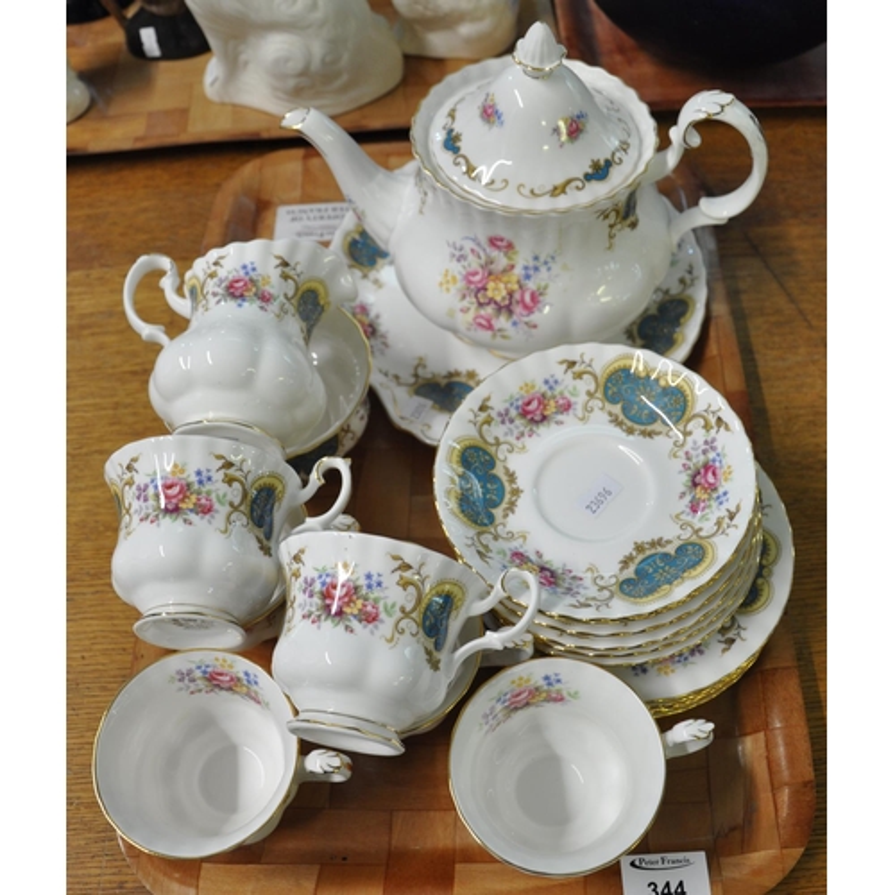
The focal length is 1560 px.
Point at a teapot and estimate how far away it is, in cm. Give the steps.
Location: (532, 197)
Edge pixels: (357, 208), (761, 183)
Size in the image = sqrt((761 - 357)^2 + (208 - 183)^2) = 405 px
Actual size ≈ 18.8 cm
Depth = focal length * actual size / size in the image = 1560 * 18.8 / 405 = 72.4 cm
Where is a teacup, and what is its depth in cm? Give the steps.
Location: (380, 632)
Edge pixels: (283, 686), (527, 571)
Size in the image = sqrt((527 - 283)^2 + (686 - 571)^2) = 270 px
Actual size ≈ 11.1 cm
Depth = focal length * actual size / size in the image = 1560 * 11.1 / 270 = 64.1 cm
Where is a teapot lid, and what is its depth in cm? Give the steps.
Location: (541, 131)
Edge pixels: (428, 138), (654, 124)
Size in the image = sqrt((654 - 428)^2 + (138 - 124)^2) = 226 px
Actual size ≈ 10.2 cm
Depth = focal length * actual size / size in the image = 1560 * 10.2 / 226 = 70.4 cm
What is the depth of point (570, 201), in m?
0.697
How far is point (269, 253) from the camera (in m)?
0.721
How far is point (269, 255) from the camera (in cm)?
72.1
